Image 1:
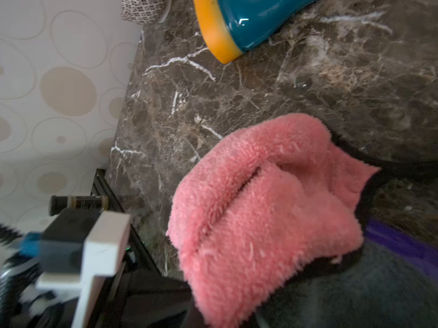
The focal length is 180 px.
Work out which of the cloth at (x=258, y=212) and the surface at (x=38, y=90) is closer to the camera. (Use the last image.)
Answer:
the cloth at (x=258, y=212)
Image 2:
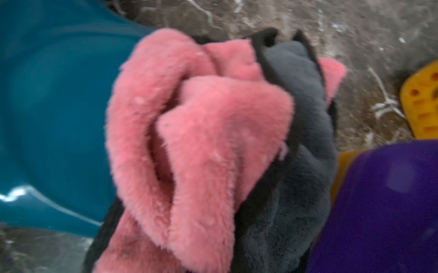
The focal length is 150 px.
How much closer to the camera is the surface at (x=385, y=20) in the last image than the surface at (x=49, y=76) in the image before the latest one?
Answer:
8.9 in
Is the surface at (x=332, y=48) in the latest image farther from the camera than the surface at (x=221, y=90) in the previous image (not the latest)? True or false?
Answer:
false
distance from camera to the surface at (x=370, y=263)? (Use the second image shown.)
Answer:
3.8 in
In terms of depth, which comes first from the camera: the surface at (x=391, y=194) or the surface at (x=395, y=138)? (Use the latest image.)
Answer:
the surface at (x=391, y=194)
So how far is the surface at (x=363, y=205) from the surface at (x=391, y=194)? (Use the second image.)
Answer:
0.7 in
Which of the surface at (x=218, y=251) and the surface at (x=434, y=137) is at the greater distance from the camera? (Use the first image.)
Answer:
the surface at (x=434, y=137)
